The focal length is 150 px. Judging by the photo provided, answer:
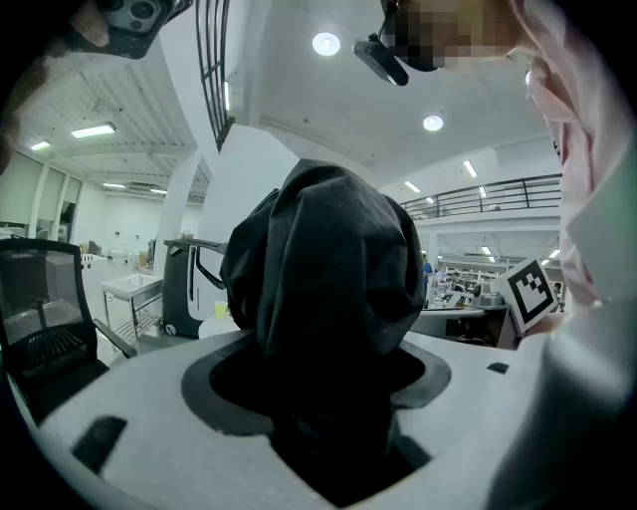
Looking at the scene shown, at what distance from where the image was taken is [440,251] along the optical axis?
4.164 metres

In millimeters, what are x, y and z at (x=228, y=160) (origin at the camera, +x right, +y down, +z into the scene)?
(-1845, -1885, 2485)

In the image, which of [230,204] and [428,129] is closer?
[230,204]

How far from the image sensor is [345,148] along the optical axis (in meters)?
5.641

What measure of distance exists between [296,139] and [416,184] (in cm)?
605.4

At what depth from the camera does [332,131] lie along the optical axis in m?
4.796

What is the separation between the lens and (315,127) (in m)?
4.675

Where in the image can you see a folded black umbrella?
[328, 270]

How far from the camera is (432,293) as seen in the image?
3.758 m

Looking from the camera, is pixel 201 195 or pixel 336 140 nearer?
pixel 201 195

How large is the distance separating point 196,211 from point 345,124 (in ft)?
19.639

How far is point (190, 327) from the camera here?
1.193 metres

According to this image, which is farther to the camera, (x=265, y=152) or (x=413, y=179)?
(x=413, y=179)

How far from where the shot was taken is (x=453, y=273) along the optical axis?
352.9 cm

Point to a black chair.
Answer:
(45, 330)

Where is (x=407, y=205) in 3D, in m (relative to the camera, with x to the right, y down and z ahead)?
(3.452, -1.886, 5.254)

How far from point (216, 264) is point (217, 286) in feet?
0.751

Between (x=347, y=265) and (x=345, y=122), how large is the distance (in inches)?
245.09

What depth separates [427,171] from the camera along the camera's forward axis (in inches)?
201.34
